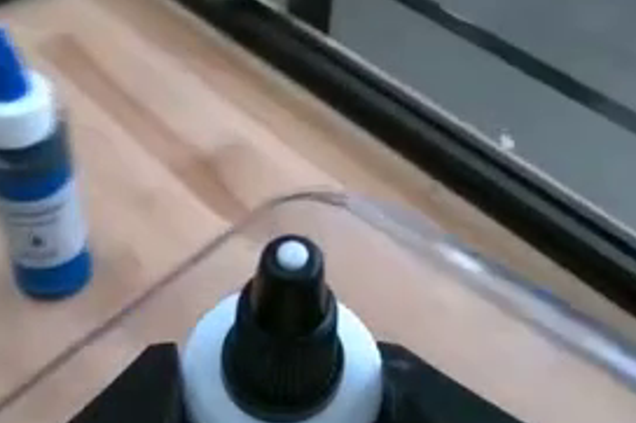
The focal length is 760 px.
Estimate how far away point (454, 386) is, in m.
0.088
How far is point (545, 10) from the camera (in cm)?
206.6
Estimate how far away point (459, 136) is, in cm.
35.8
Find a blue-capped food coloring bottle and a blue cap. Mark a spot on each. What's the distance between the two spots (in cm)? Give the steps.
Blue-capped food coloring bottle: at (22, 148), depth ≈ 25.9 cm
Blue cap: at (1, 59), depth ≈ 24.7 cm
Offset across the image ≈ 2.8 cm
Depth offset = 25.9 − 24.7 = 1.2 cm
Straight-line distance = √(offset across the image² + depth offset²) = √(2.8² + 1.2²) = 3.0 cm
